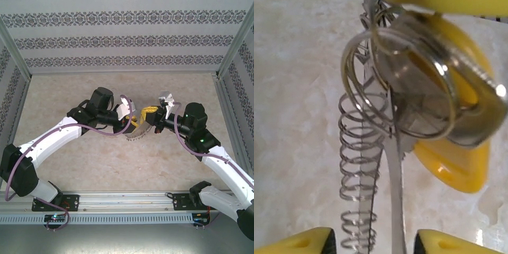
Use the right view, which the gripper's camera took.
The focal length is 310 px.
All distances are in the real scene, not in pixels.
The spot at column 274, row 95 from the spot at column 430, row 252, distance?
About 37.5 cm.
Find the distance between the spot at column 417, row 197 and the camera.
Close to 35.0 cm.
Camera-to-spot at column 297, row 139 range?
The spot at column 297, row 139 sits about 37.5 cm away.
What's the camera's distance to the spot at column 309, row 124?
Estimated at 39.0 cm.
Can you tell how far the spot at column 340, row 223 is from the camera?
That's 32.5 cm.
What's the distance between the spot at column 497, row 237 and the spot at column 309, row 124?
25.5 cm or so.
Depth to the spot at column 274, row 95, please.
That's 40.9 cm.
